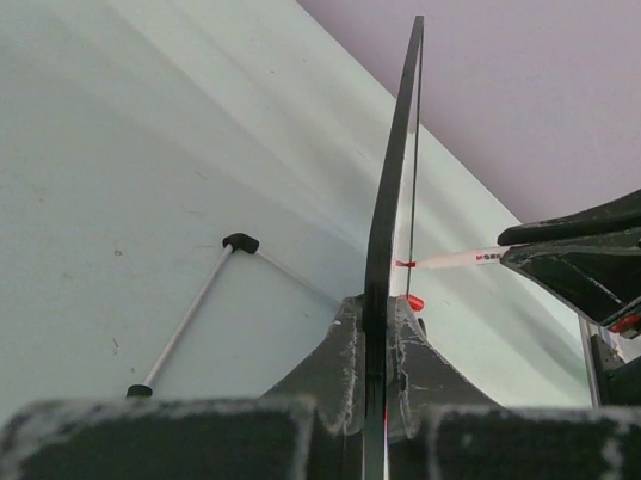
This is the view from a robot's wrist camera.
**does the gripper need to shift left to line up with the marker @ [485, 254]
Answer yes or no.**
no

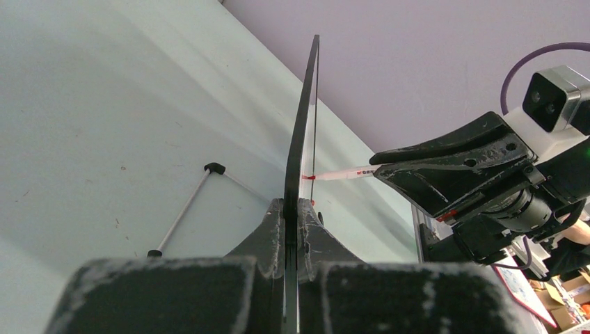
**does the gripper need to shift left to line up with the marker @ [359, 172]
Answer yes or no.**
no

